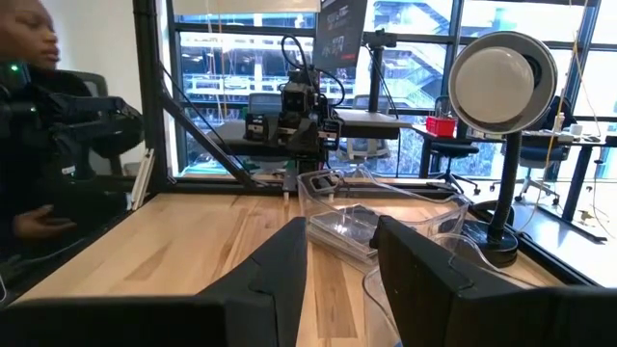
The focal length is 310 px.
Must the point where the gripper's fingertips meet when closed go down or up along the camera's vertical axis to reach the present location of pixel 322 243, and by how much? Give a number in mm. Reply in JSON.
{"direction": "down", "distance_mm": 99}

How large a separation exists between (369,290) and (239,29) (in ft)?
11.68

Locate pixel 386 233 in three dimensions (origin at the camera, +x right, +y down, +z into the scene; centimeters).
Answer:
(2.1, 1.7, 9.2)

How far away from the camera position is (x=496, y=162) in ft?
11.54

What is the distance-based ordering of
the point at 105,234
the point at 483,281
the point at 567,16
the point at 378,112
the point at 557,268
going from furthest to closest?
the point at 567,16, the point at 378,112, the point at 105,234, the point at 557,268, the point at 483,281

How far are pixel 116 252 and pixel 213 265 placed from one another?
6.45 inches

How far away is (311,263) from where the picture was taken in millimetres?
483

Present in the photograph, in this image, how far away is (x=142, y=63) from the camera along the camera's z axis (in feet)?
2.19

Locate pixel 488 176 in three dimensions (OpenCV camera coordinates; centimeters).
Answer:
(200.2, 2.6, 357.1)

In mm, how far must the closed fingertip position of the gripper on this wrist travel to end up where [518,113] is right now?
373

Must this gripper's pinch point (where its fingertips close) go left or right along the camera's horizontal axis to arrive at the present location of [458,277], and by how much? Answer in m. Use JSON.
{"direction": "right", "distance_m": 0.019}

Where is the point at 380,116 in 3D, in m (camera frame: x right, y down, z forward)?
(0.297, -0.262, 1.402)

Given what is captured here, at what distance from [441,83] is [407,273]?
4000 mm

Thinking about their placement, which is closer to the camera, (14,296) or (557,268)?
(14,296)

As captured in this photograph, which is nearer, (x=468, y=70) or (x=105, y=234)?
(x=468, y=70)

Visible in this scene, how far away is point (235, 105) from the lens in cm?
355.0

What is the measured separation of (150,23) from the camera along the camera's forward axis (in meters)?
0.65

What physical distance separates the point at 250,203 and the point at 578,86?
4.46 m

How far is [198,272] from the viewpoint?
1.467ft

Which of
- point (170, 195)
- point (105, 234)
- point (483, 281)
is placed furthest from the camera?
point (170, 195)

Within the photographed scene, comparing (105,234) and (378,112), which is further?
(378,112)

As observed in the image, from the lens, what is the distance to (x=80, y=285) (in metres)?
0.40

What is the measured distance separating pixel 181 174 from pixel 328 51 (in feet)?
2.69

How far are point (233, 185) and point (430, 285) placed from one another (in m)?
0.76

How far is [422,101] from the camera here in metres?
3.69

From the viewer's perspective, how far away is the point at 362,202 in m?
0.75

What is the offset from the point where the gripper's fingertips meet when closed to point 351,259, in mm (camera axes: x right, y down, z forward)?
(48, 116, 384)
